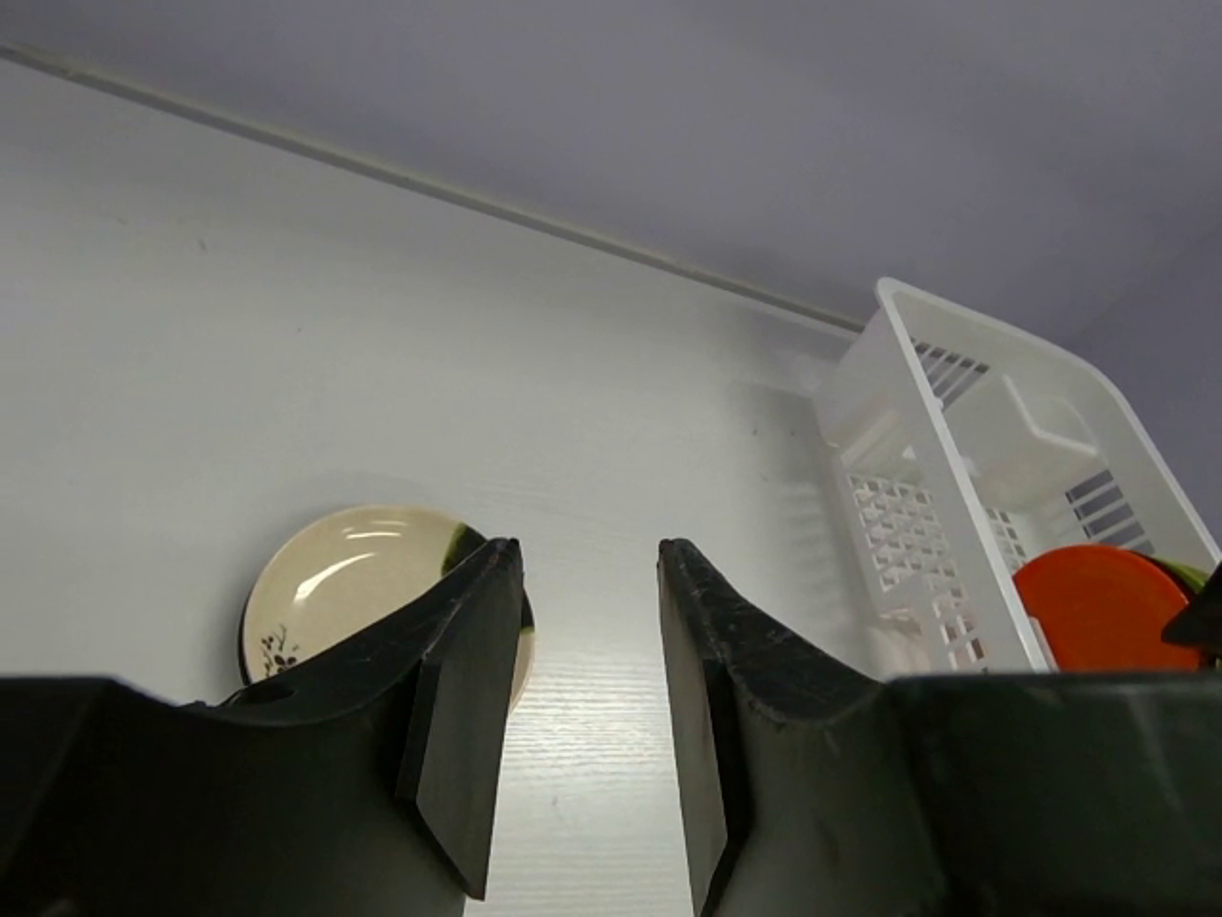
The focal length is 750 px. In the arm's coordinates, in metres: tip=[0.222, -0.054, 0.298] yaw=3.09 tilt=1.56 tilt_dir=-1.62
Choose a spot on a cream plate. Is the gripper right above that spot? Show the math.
Cream plate: pixel (363, 562)
Where the gripper would land: (349, 843)
Gap right in the image ≈ -0.024 m
Gap up in the image ≈ 0.150 m
Image right, in the arm's axes = (cos(yaw), sin(yaw)) = (cos(3.09), sin(3.09)) = (-0.999, 0.052)
Image up, in the arm's axes = (-sin(yaw), cos(yaw)) = (-0.052, -0.999)
Move = gap right · image right + gap up · image up = -0.024 · (-0.999, 0.052) + 0.150 · (-0.052, -0.999) = (0.016, -0.151) m
New position = tip + move = (0.222, -0.054) + (0.016, -0.151) = (0.238, -0.205) m
Length of the move = √(0.016² + (-0.151)²) = 0.152 m
Lined up (within 0.02 m)? 0.152 ≥ 0.02, so no
